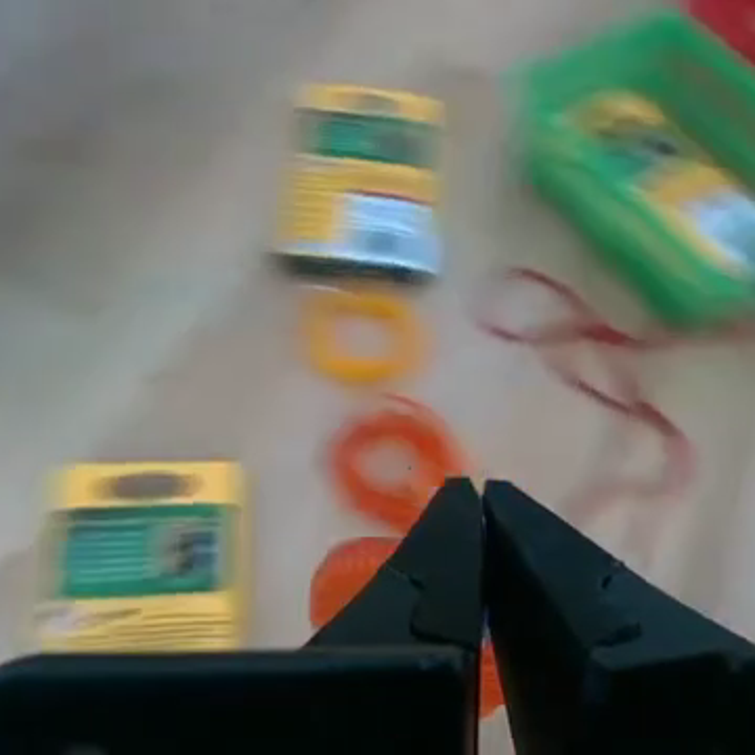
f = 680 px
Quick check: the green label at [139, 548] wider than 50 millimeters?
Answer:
No.
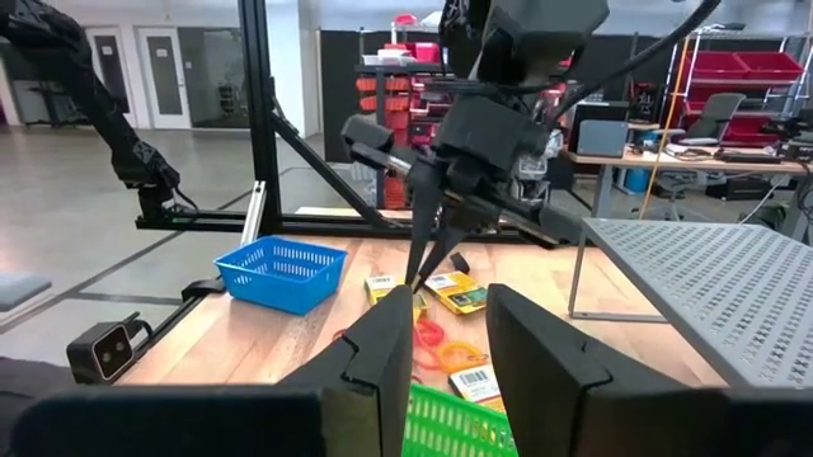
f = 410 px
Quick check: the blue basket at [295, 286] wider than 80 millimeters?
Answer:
Yes.
